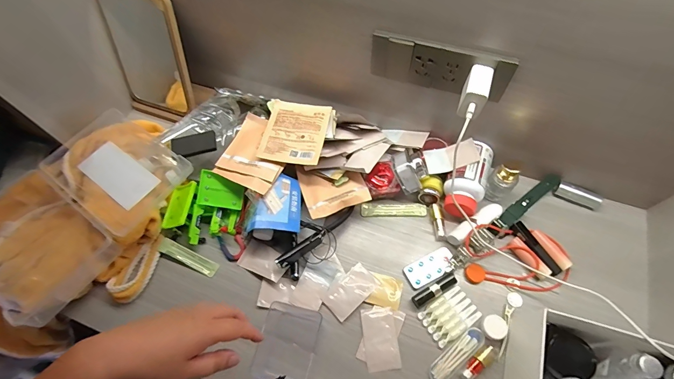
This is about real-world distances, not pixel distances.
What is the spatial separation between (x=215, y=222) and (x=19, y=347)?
0.380 metres

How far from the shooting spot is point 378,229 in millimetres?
602

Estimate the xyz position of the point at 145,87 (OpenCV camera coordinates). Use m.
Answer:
(-0.415, -0.221, 0.753)

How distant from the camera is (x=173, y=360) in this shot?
327 mm

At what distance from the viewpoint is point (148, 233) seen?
1.880 feet

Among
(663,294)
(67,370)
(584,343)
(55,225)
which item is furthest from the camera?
(55,225)

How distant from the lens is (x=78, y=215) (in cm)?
59.1

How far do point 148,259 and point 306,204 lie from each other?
28.5 centimetres

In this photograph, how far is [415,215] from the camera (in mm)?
607

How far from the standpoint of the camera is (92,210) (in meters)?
0.587

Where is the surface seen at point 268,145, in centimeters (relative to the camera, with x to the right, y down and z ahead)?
(-11.7, -7.6, 59.2)

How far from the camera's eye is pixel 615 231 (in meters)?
0.583

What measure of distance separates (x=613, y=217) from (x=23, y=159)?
108.2cm

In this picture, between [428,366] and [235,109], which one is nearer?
[428,366]

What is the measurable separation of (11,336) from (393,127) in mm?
739

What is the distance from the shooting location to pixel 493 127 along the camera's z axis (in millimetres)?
609

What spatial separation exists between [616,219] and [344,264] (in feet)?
1.554

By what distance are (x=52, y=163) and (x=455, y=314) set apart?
2.420 feet

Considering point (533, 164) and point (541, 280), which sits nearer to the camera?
point (541, 280)

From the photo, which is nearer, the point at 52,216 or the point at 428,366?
the point at 428,366

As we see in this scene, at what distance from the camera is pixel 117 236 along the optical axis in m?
0.533

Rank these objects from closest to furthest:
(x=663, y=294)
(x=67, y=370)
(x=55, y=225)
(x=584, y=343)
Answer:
(x=67, y=370) < (x=584, y=343) < (x=663, y=294) < (x=55, y=225)

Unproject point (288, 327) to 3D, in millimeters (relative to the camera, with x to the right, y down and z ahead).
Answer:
(-75, 213, 533)
